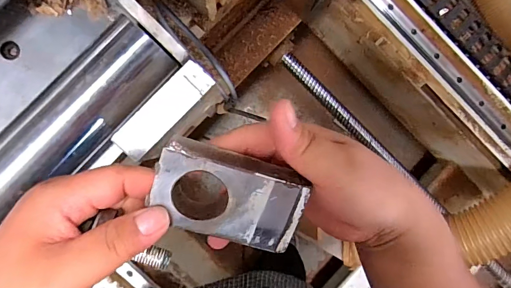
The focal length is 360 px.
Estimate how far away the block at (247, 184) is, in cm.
21.6
